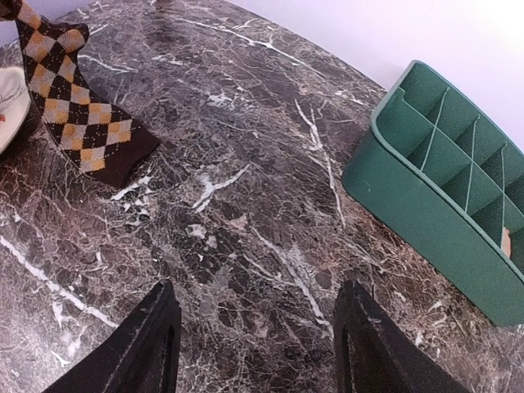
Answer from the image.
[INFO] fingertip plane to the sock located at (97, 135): 16.3 centimeters
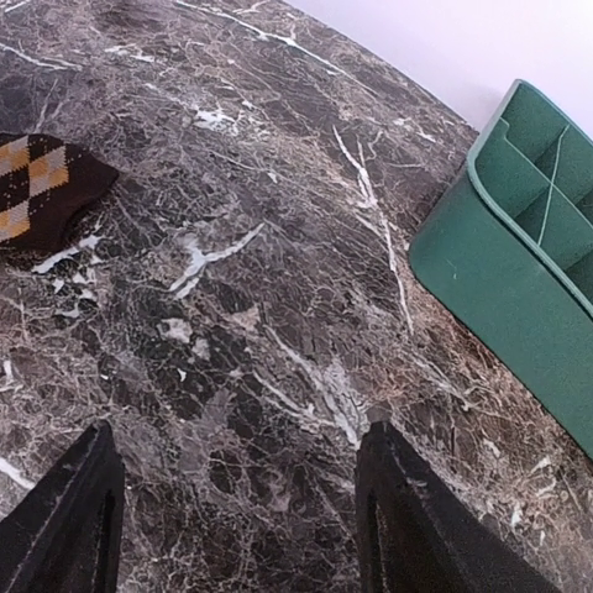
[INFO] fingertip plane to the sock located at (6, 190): 15.4 centimeters
